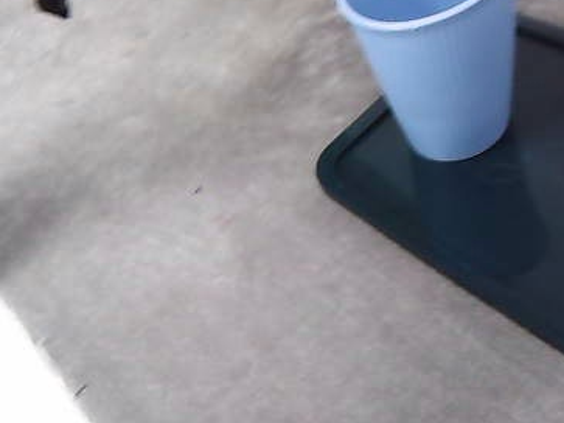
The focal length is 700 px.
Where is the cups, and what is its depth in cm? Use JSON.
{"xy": [432, 28], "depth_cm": 30.9}
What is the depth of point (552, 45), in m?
0.409
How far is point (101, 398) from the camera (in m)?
0.413
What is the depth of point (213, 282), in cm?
42.5
